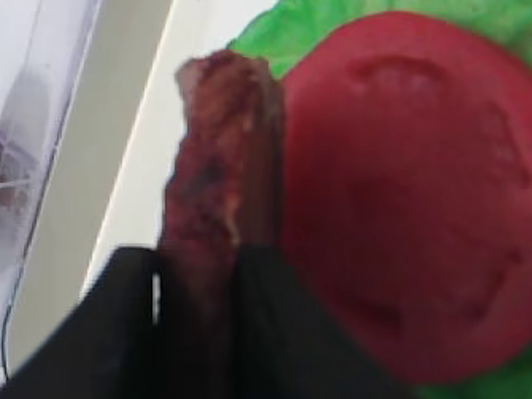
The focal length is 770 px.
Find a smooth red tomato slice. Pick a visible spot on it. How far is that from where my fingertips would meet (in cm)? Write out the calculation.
Where the fingertips would meet: at (193, 298), depth ≈ 12.2 cm
Smooth red tomato slice: at (437, 207), depth ≈ 16.3 cm
Forward = object depth − fingertip depth = 16.3 − 12.2 = 4.1 cm
Right of the fingertips ≈ 5.1 cm
Down from the fingertips ≈ -1.1 cm
Total distance = √(forward² + right² + down²) = √(4.1² + 5.1² + (-1.1)²) = 6.6 cm
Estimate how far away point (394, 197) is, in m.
0.17
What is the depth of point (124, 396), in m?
0.08
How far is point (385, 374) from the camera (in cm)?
8.3
